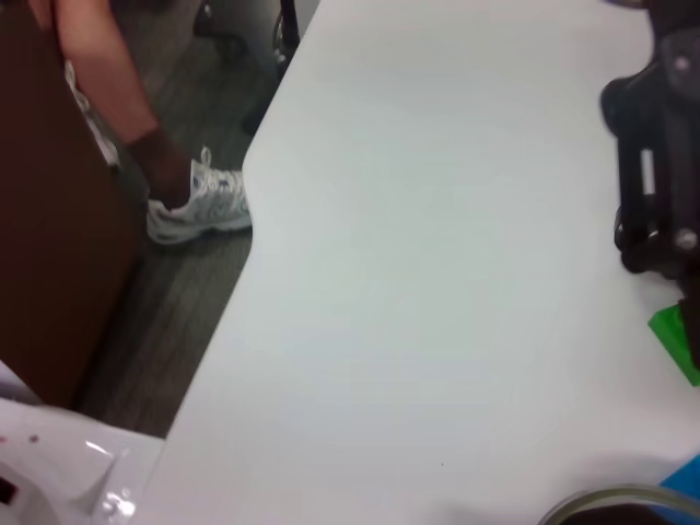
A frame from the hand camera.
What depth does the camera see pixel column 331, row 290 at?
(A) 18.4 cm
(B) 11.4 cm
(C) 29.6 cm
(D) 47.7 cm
C

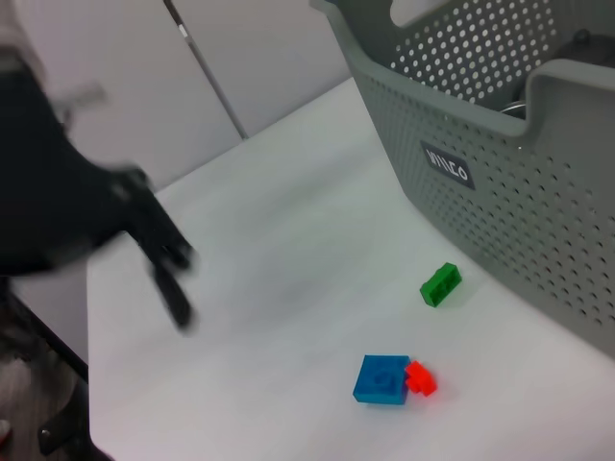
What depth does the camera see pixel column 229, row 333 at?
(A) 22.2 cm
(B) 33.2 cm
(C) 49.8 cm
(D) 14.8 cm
C

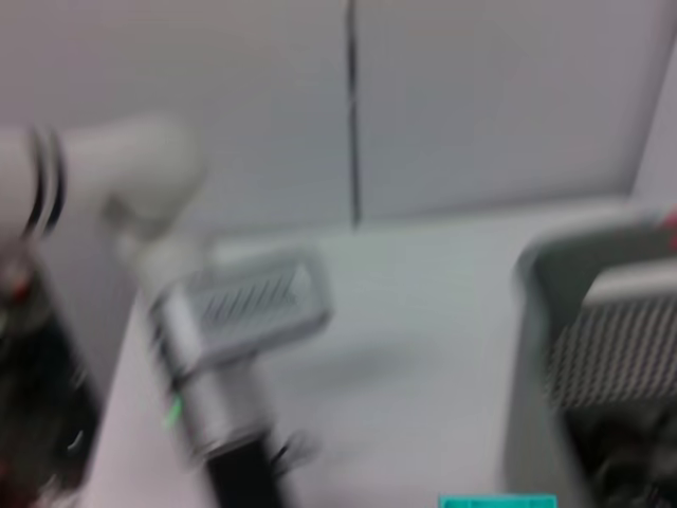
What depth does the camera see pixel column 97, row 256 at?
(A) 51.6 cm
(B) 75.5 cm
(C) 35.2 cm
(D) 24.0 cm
B

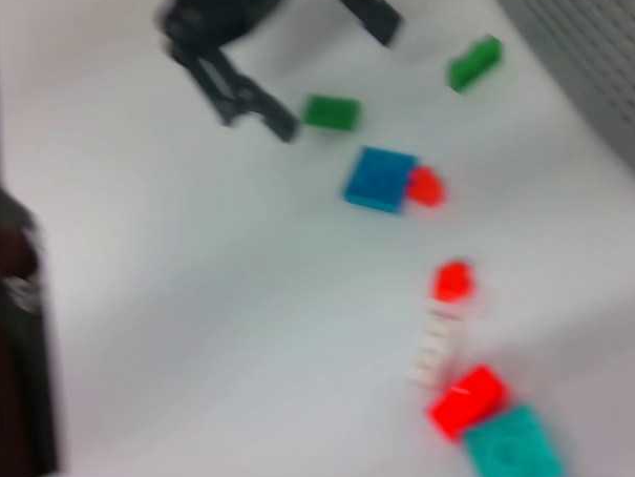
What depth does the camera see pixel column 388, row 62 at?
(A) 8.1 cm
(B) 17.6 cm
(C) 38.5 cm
C

